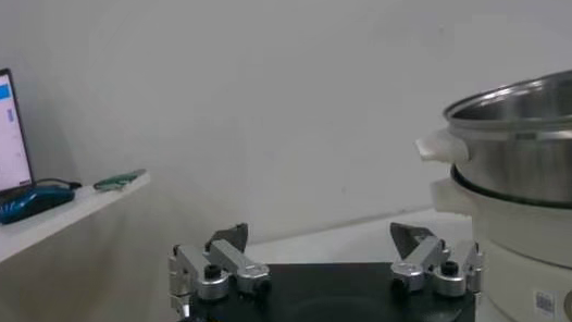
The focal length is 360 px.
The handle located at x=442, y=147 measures 5 cm across.
